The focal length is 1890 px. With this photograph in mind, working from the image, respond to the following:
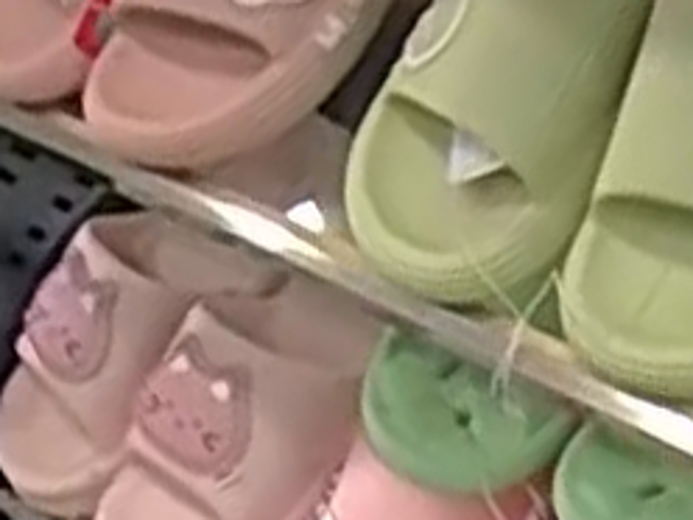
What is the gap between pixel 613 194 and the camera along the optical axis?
0.681 m

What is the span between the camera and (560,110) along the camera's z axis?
2.294 ft

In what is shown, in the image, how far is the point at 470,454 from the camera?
0.865 m

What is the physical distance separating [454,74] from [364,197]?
61 mm

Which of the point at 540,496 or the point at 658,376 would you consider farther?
the point at 540,496

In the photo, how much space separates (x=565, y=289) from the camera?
690mm

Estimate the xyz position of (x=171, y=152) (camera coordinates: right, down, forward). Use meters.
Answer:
(-0.075, -0.047, 0.821)

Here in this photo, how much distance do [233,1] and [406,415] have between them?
0.684 ft

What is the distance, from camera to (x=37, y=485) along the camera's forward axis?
3.459 ft

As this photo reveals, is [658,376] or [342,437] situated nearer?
[658,376]

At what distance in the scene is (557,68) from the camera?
2.304ft

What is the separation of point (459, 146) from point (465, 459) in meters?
0.194

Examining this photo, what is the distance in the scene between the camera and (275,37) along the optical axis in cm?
81.7

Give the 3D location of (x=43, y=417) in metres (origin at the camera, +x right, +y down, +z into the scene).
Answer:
(-0.166, 0.086, 1.043)

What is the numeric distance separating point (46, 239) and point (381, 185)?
40.4 centimetres

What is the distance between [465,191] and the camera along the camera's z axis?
28.69 inches

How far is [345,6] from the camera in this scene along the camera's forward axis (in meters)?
0.802

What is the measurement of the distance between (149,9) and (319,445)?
0.234 meters

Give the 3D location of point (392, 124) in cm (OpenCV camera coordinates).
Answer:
(1.8, -5.4, 74.8)

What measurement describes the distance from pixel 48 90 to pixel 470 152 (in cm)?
24.7
